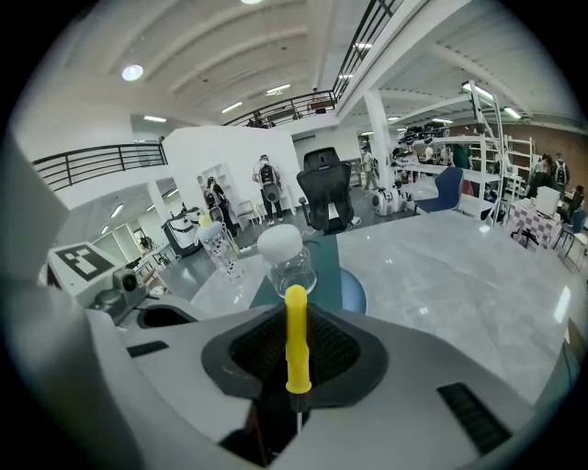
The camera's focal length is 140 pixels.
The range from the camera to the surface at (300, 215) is 3.35 meters.
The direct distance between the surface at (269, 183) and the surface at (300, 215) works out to 1.11 meters.
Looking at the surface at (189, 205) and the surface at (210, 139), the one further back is the surface at (189, 205).
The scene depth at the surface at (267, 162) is 3.21 meters.
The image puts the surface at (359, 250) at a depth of 0.43 meters.
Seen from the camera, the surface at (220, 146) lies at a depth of 3.05 meters.
